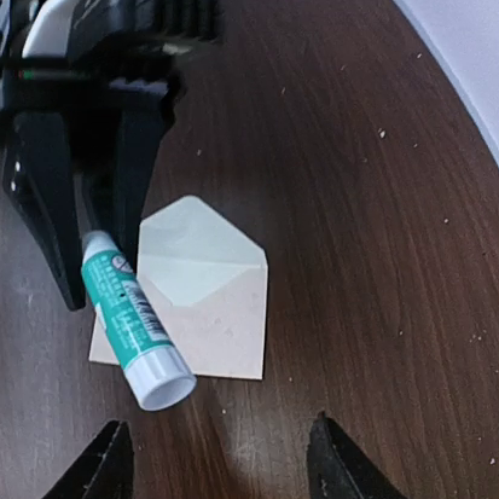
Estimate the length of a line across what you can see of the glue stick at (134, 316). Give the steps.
True size: about 1.7 cm
Edge pixels: (106, 333), (151, 307)
Apparent size = sqrt((151 - 106)^2 + (333 - 307)^2) = 52 px
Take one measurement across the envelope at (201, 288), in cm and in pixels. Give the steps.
True size: about 16.4 cm
Edge pixels: (197, 374), (206, 205)
Apparent size = sqrt((206 - 197)^2 + (374 - 205)^2) = 169 px
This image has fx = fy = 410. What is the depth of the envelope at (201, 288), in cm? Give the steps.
Distance from the camera = focal length * true size / apparent size = 410 * 16.4 / 169 = 39.8 cm
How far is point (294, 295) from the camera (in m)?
0.393
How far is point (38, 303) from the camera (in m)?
0.381
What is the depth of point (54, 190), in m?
0.145
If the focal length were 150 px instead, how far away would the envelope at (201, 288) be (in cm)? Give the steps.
Distance from the camera = focal length * true size / apparent size = 150 * 16.4 / 169 = 14.6 cm
